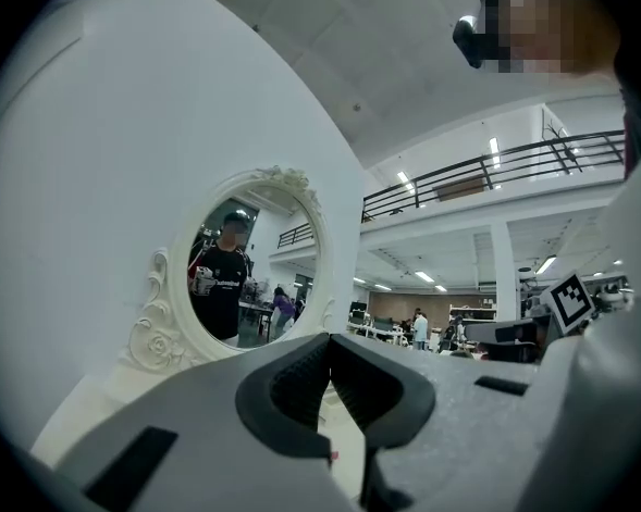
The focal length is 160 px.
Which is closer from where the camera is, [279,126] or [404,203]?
[279,126]

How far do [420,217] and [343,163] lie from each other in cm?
210.3

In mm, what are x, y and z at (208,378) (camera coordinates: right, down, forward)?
(-47, 51, 52)

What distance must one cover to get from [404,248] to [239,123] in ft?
11.63

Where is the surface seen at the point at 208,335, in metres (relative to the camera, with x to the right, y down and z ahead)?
(-0.314, 0.222, 0.384)

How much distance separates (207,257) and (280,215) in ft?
0.97

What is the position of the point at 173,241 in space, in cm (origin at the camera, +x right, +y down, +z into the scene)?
(-37.9, -3.6, 34.3)

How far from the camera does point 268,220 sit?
1.899ft

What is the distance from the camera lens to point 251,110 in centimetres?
48.9

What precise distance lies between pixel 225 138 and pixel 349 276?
773 mm

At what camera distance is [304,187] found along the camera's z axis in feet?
1.96

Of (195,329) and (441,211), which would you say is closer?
(195,329)

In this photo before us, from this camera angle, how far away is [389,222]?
2828mm

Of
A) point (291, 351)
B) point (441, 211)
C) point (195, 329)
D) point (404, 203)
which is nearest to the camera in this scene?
point (291, 351)

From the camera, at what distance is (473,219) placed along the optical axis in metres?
1.72

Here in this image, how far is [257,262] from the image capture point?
550mm

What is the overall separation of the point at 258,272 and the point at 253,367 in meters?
0.52

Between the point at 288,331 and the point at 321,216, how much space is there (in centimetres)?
46.4

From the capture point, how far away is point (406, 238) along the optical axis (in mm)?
2618

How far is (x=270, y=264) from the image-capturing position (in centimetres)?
58.0

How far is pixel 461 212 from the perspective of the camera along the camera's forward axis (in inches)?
73.24

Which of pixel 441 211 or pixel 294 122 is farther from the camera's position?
pixel 441 211

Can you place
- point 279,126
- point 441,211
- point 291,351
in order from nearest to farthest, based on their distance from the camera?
point 291,351
point 279,126
point 441,211
